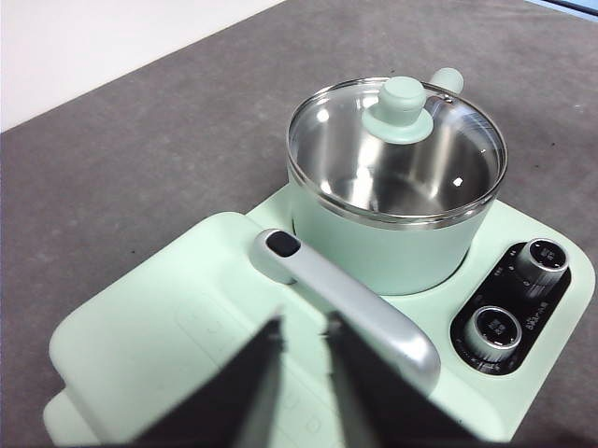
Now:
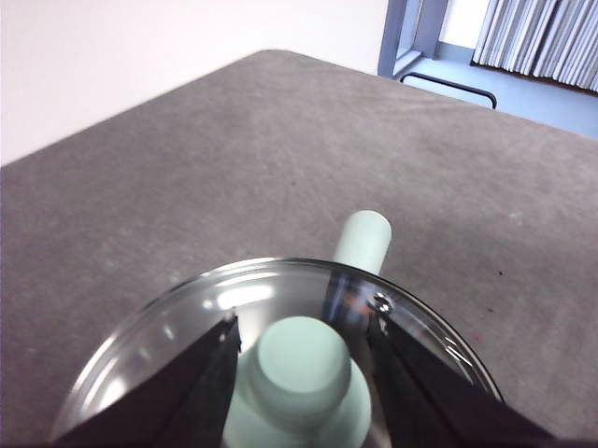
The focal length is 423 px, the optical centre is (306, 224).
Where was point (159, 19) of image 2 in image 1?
out of view
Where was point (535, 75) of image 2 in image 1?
out of view
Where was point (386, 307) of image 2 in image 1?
[451, 101]
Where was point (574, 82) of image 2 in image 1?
out of view
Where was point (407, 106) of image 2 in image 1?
[502, 14]
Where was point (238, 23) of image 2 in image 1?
out of view
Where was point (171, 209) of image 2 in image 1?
[300, 84]
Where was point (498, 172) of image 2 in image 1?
[574, 72]
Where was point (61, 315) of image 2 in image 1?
[235, 141]
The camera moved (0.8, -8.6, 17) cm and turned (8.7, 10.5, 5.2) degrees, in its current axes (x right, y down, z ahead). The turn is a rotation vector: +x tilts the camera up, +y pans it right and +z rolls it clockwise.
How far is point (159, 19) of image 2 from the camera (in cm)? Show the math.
Match in image 1: out of view, so can't triangulate
Depth ≈ 60.2 cm
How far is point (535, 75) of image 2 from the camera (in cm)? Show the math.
Match in image 1: out of view, so can't triangulate
Depth ≈ 290.3 cm
